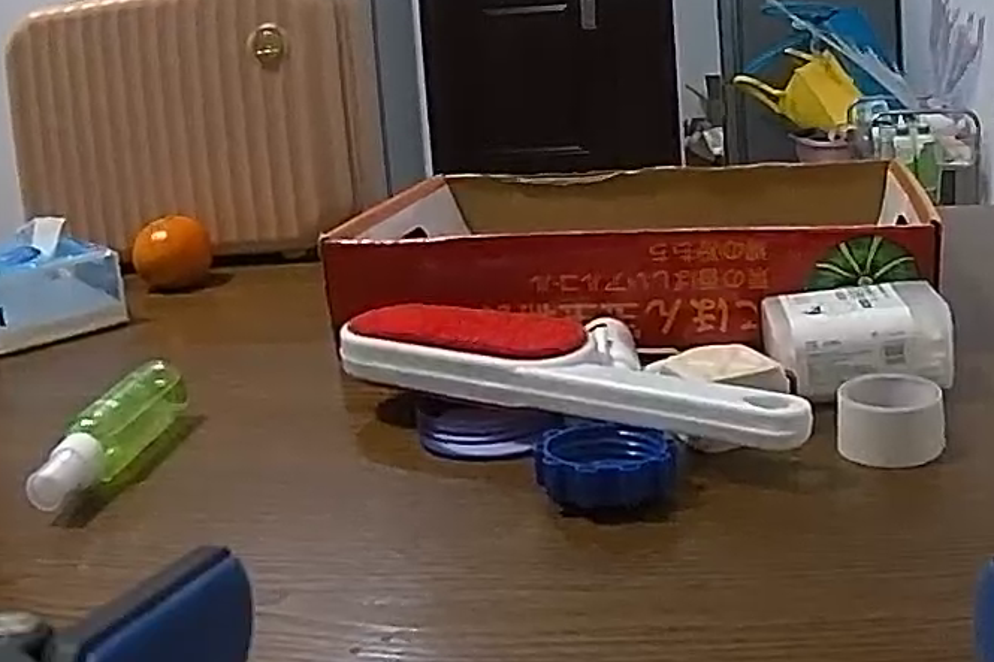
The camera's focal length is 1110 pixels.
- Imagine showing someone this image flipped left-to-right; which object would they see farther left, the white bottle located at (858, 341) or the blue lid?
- the white bottle
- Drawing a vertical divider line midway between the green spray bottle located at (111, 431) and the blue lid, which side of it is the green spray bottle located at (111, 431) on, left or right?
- left
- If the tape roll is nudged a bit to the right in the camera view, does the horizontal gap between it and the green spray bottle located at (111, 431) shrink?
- no
